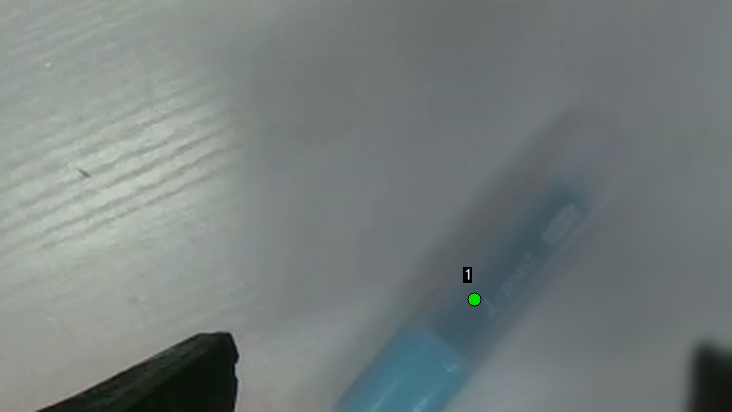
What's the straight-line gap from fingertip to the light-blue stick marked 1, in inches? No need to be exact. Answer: 3 in
